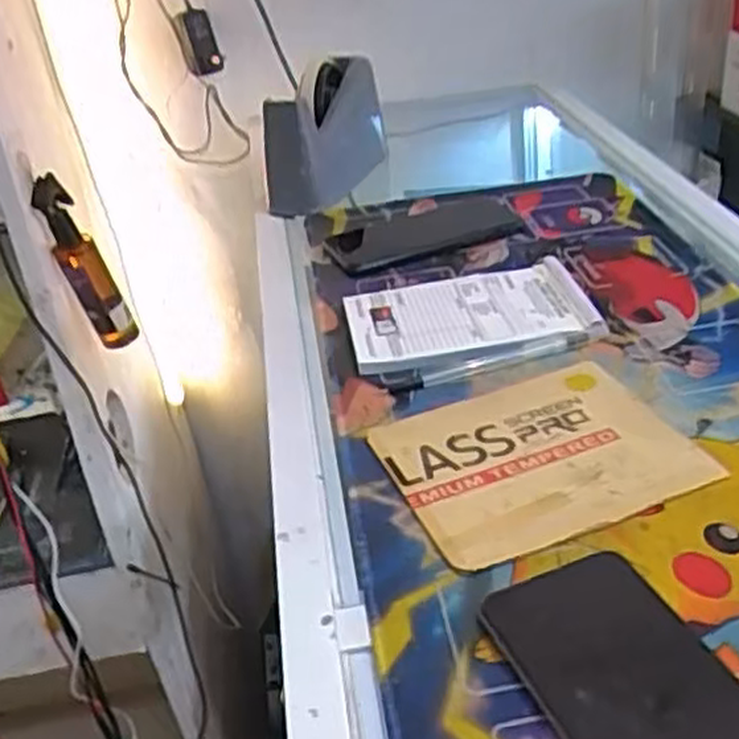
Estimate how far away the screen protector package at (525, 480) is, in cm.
49.0
